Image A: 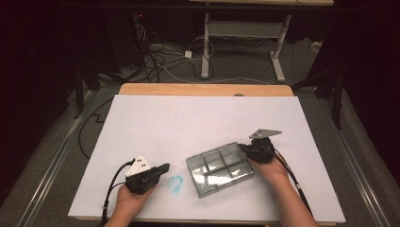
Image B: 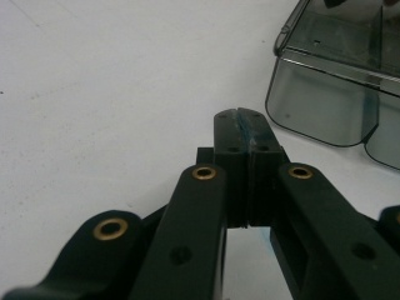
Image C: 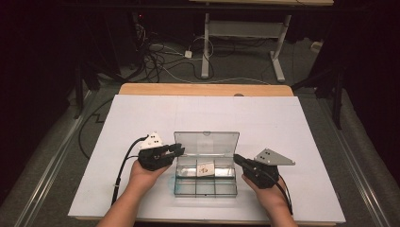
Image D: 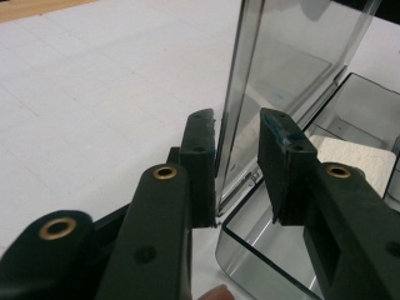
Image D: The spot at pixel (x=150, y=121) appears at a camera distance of 22.0 cm.
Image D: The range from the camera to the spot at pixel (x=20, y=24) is 30.4 cm.
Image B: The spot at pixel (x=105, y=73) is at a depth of 19.1 cm.
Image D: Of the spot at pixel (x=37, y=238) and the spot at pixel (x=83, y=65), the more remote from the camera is the spot at pixel (x=83, y=65).
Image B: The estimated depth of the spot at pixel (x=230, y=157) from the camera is 8.4 cm.
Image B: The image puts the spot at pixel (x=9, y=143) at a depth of 14.7 cm.
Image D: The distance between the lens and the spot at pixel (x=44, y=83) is 24.2 cm.
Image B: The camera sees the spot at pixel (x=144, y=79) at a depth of 18.9 cm.
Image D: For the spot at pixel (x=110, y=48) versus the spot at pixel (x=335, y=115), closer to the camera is the spot at pixel (x=335, y=115).
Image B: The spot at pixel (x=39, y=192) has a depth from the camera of 13.0 cm.
